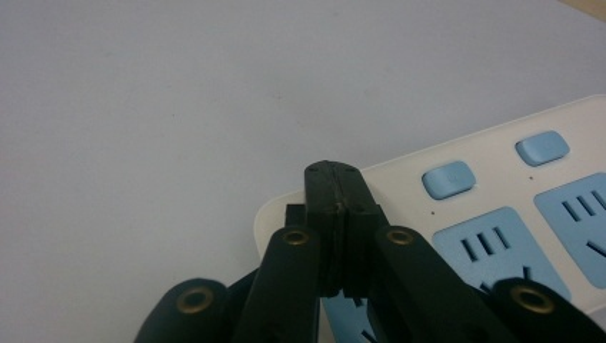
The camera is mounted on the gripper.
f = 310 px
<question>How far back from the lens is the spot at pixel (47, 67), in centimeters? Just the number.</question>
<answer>17.8</answer>
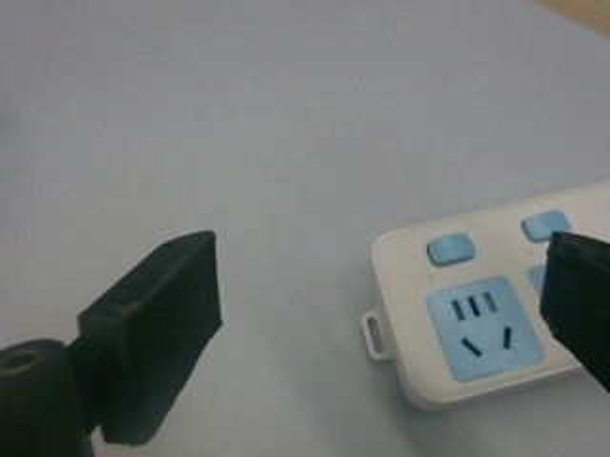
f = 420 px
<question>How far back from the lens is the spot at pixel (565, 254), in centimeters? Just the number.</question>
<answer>8.0</answer>
